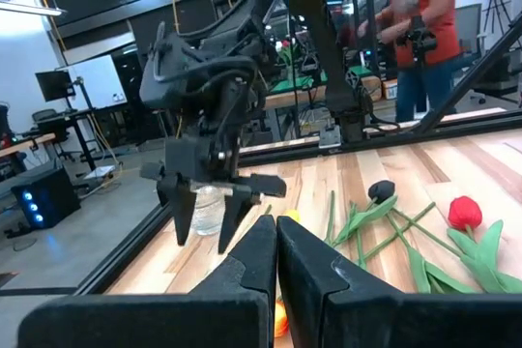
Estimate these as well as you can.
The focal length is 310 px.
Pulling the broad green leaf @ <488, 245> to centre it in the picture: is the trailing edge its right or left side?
right
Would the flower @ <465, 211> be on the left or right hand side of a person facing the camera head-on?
left
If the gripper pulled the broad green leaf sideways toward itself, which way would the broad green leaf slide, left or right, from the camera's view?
left
